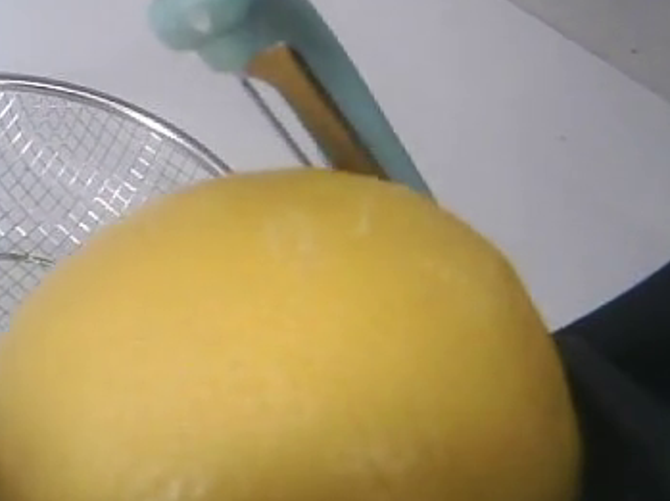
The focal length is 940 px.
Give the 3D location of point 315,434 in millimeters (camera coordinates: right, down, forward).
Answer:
(-2, 16, 84)

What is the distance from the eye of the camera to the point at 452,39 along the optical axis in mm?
678

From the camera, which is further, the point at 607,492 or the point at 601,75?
the point at 601,75

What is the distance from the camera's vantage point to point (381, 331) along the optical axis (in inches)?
3.50

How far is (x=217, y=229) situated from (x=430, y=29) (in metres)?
0.606

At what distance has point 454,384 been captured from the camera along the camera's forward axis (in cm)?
8.9

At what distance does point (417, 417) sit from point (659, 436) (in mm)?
25

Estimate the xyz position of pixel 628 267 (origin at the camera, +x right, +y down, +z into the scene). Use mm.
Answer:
(164, 8, 555)

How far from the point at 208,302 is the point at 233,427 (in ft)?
0.040

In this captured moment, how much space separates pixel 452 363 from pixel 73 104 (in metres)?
0.309

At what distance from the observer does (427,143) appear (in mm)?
570

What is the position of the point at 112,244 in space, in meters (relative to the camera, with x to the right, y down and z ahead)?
(-0.024, -0.001, 0.100)

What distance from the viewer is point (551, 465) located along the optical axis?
0.314 ft

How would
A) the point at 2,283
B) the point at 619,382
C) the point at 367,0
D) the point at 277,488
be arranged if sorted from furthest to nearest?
the point at 367,0, the point at 2,283, the point at 619,382, the point at 277,488

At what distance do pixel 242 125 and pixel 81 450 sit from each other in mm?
440

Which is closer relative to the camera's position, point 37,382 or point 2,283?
point 37,382

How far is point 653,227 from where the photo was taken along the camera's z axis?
1.952ft

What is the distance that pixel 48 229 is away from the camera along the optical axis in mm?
386

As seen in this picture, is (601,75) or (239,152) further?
(601,75)

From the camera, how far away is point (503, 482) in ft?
0.295

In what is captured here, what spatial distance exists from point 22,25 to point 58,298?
45.3cm

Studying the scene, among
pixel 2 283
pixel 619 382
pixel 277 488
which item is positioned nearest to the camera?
pixel 277 488

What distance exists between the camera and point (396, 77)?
0.611m
